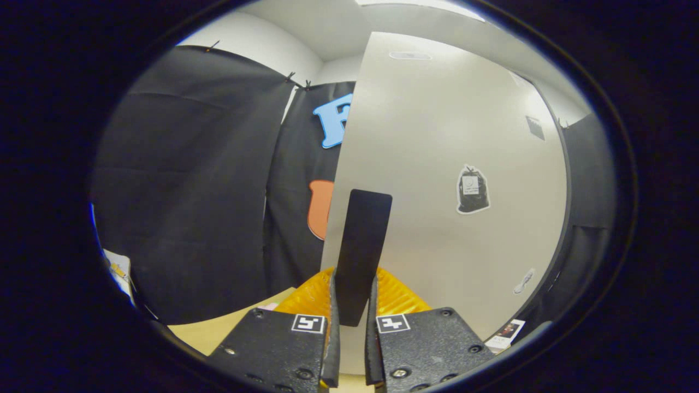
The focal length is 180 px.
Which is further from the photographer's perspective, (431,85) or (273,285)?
(273,285)

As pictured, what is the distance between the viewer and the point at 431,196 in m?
0.179

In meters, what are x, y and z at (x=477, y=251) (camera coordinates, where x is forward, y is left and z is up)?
(0.161, -0.149, -0.068)

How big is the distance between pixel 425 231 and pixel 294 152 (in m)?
0.845

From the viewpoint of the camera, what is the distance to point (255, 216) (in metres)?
0.811

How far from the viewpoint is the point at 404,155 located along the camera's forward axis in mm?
187

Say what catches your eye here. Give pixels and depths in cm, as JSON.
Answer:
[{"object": "tall beige cabinet door", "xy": [453, 180], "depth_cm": 17.4}, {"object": "black vertical handle", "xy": [360, 256], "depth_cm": 13.4}]

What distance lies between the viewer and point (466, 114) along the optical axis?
6.68 inches

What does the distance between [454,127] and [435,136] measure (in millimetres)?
32

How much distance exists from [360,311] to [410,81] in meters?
0.328

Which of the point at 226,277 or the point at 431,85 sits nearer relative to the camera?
the point at 431,85

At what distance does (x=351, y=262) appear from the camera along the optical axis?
5.28 inches

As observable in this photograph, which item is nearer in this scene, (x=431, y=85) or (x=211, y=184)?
(x=431, y=85)

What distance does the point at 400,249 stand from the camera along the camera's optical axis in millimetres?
182

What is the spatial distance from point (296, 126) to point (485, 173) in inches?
37.09

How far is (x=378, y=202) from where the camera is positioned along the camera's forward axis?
0.134m

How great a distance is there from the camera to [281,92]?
0.768 meters

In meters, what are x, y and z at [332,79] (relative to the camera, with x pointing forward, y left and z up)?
(0.871, 0.120, 0.884)
